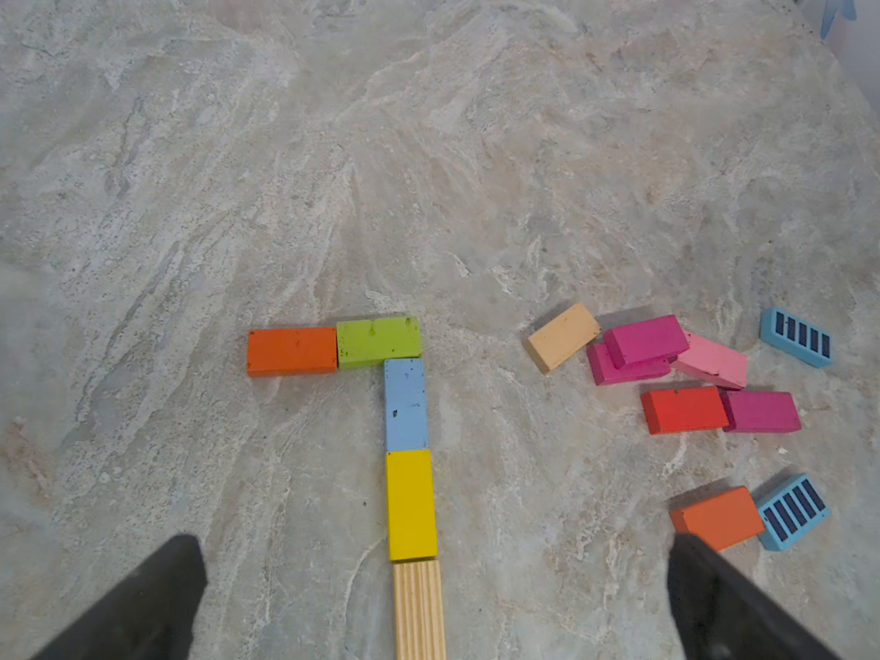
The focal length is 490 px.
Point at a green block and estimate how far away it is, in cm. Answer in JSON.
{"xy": [378, 339], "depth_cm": 35.9}
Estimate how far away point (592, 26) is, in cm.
59.7
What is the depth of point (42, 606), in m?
0.274
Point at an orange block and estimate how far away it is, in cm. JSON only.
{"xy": [290, 349], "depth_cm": 34.5}
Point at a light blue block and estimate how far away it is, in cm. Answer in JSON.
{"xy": [406, 404], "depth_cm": 34.3}
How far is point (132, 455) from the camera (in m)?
0.313
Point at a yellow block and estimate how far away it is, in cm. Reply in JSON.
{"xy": [411, 504], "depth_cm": 31.6}
